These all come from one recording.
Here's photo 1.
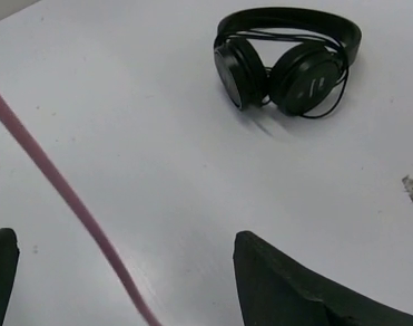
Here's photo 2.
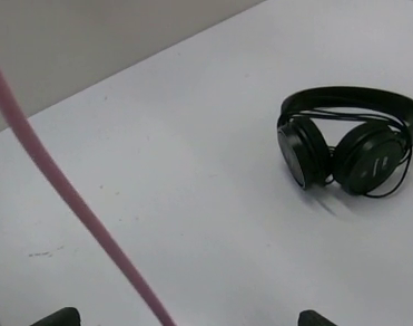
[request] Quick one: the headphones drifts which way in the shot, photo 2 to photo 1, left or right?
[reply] left
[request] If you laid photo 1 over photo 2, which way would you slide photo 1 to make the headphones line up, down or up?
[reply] down
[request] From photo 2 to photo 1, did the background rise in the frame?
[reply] yes
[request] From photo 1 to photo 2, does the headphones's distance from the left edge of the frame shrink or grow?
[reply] grow
